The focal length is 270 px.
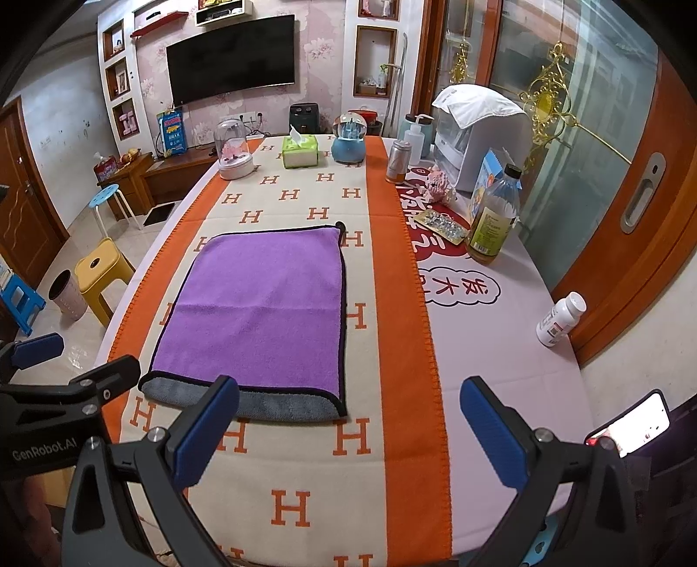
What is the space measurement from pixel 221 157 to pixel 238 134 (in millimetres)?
90

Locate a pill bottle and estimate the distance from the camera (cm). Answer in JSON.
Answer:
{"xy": [562, 318], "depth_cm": 32.2}

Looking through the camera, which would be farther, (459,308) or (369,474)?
(459,308)

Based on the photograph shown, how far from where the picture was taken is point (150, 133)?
1.61 meters

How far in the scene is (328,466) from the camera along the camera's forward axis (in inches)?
10.40

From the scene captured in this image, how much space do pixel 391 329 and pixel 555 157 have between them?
716 mm

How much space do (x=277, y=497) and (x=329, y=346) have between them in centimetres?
21.1

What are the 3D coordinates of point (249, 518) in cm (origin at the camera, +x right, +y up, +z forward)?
(-11.7, -25.2, 21.4)

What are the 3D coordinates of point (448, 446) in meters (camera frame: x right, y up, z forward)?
(0.123, -0.183, 0.280)

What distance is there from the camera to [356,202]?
0.58 m

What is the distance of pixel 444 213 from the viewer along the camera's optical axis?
0.58 meters

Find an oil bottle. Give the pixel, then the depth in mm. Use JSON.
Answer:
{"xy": [494, 218], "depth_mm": 404}

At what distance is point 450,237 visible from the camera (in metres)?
0.52

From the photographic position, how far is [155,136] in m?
1.65

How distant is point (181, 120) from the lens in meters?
1.62

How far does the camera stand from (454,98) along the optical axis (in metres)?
0.53

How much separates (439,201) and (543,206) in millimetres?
361

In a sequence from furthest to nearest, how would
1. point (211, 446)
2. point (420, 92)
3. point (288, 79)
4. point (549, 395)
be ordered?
1. point (288, 79)
2. point (420, 92)
3. point (549, 395)
4. point (211, 446)

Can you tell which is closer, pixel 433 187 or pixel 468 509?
pixel 468 509
